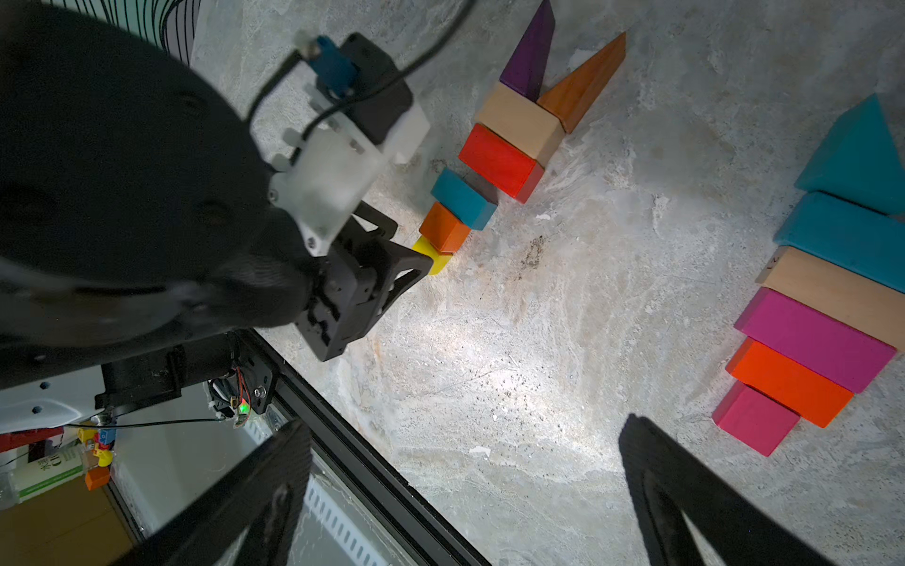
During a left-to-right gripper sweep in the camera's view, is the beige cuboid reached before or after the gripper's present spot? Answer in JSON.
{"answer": "after"}
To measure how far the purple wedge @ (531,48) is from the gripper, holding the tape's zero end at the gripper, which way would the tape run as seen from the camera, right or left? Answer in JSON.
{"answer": "right"}
